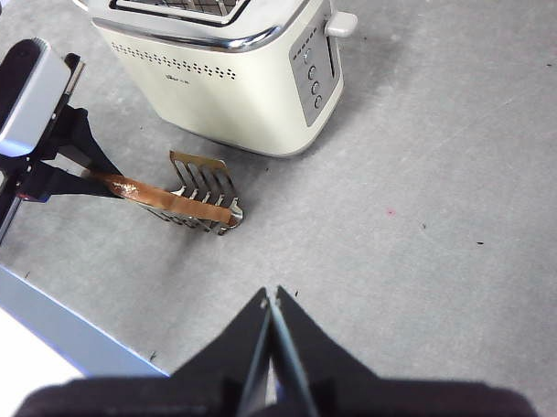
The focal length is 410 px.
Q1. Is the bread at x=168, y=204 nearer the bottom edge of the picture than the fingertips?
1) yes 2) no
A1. 2

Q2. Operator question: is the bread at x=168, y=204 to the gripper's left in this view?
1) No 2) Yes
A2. 2

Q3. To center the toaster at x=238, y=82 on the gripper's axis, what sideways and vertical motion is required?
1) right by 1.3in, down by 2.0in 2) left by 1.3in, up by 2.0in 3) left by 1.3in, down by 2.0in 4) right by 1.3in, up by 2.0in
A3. 2

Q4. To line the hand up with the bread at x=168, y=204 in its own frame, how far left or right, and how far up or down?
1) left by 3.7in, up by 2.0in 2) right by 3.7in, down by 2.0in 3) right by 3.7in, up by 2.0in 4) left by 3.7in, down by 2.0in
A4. 4

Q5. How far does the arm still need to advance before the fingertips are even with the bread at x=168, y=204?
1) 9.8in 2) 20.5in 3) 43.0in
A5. 1

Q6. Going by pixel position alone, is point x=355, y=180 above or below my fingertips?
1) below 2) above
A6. 2

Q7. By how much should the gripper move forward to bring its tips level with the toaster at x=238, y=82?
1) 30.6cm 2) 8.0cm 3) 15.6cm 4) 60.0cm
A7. 1

